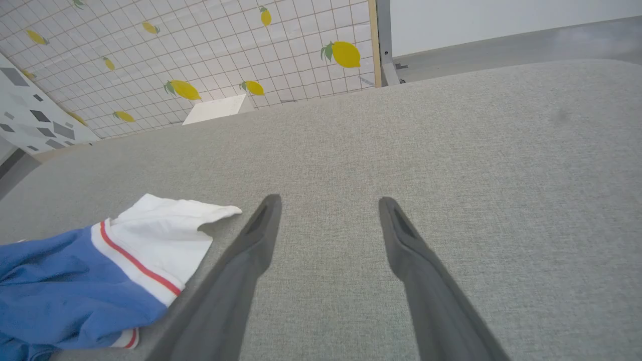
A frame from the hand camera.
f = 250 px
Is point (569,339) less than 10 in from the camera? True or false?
true
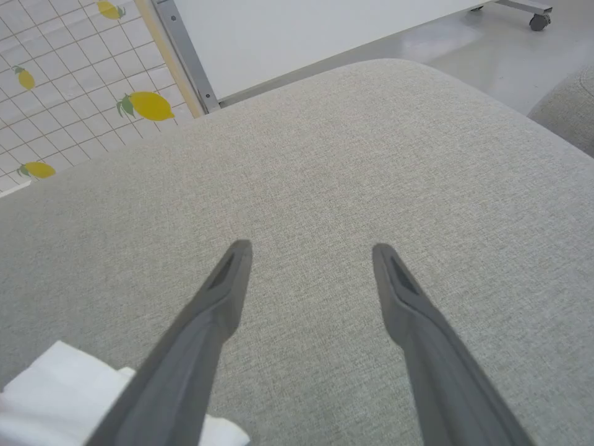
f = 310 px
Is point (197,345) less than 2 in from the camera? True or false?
false
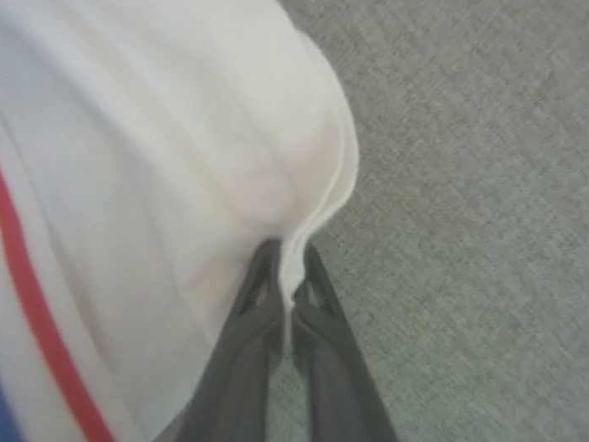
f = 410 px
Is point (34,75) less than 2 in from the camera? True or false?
false
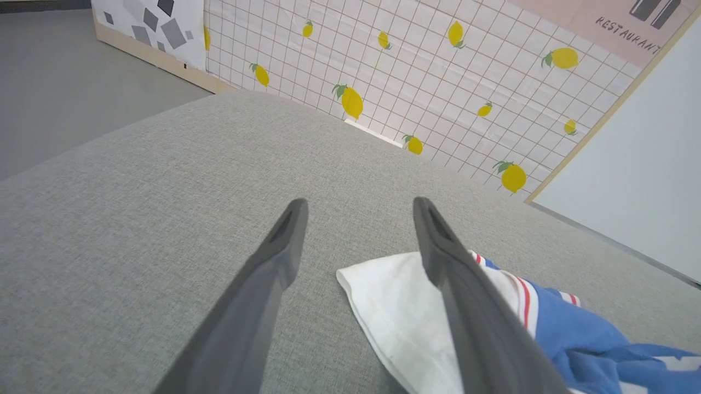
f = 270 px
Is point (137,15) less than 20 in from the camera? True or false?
false
